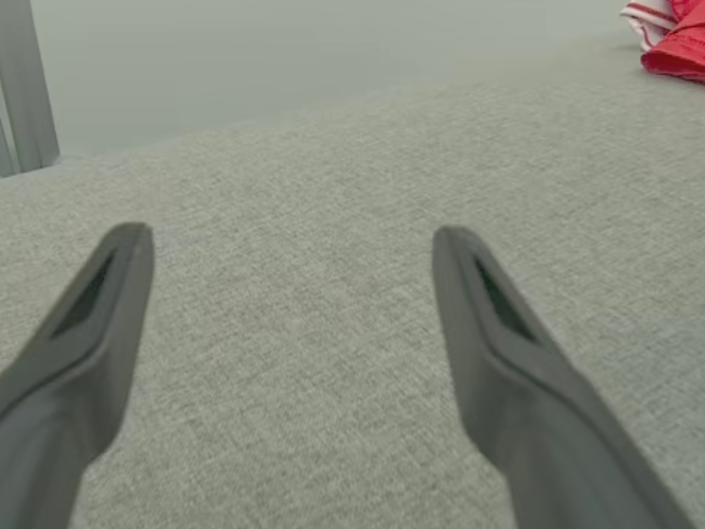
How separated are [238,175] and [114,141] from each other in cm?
40.0

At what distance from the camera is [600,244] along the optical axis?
24.1 cm

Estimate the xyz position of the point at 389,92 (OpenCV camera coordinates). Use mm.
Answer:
(21, -97, 395)

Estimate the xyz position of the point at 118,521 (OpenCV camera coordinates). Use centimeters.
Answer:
(-4.9, 5.4, 14.7)

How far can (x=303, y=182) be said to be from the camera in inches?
11.00

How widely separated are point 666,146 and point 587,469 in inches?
10.57

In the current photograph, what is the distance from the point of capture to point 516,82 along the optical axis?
0.40 m

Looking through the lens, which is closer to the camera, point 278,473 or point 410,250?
point 278,473

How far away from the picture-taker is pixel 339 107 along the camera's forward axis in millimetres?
368

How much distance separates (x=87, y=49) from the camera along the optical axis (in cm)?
58.5

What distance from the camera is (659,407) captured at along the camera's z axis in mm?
181

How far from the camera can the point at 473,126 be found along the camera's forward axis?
1.098ft

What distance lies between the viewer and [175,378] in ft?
0.60

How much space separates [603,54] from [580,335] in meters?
0.30

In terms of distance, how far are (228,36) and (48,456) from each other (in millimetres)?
642

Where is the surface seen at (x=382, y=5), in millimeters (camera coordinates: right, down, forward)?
(33, -281, 748)

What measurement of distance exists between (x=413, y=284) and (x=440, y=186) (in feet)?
0.22

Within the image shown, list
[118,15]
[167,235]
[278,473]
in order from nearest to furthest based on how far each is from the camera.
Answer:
[278,473] → [167,235] → [118,15]

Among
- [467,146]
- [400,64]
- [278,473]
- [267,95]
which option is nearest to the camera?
[278,473]

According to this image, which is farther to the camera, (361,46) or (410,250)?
(361,46)

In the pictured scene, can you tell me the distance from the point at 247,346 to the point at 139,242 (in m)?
0.10

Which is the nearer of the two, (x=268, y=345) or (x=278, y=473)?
(x=278, y=473)

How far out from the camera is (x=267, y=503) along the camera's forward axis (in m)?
0.15
